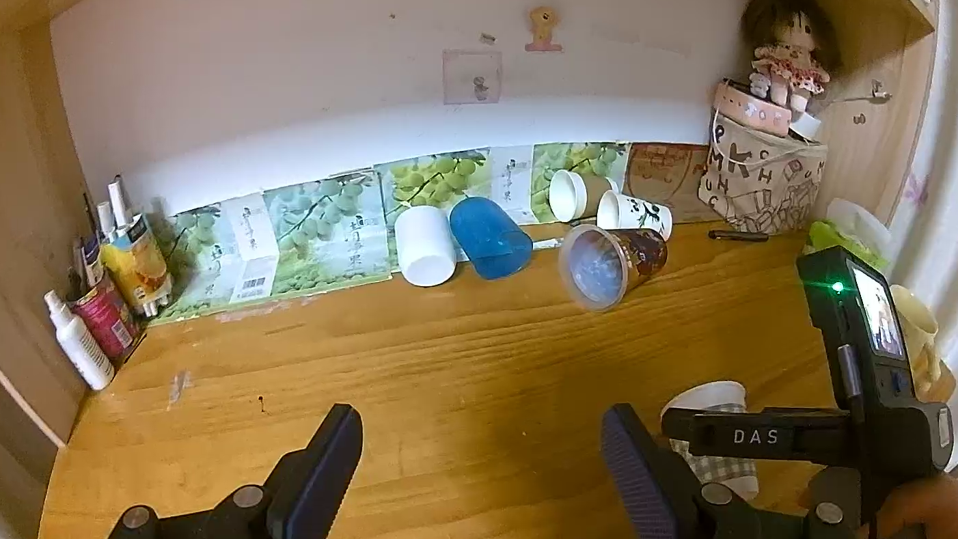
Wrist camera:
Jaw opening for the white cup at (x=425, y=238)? Maybe 6.3 centimeters.
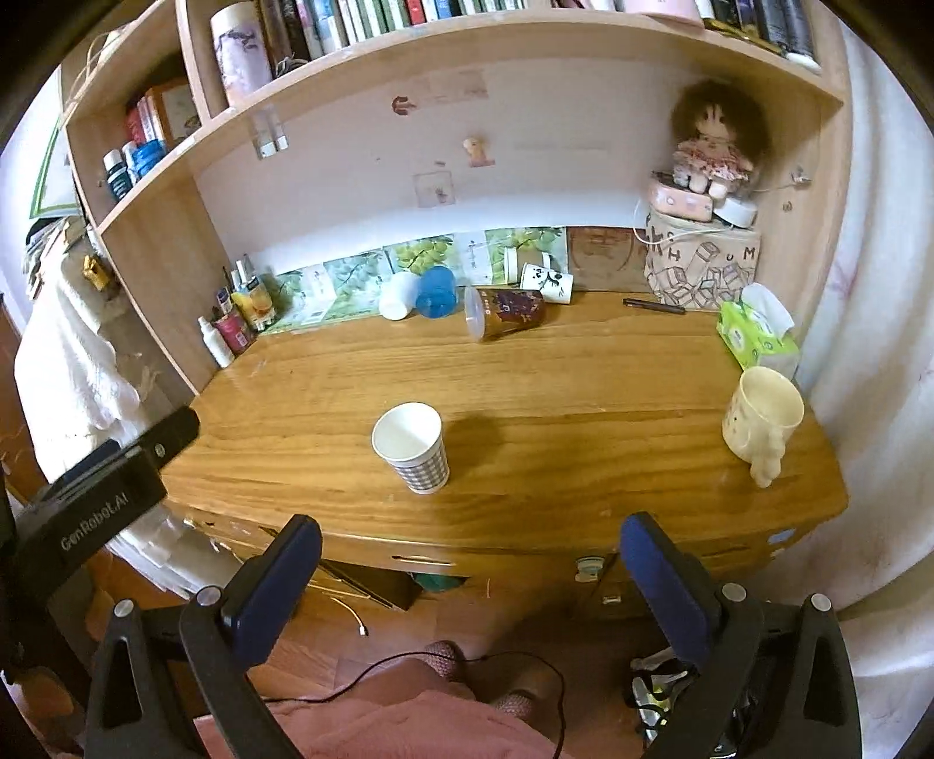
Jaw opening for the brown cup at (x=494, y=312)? Maybe 6.9 centimeters.
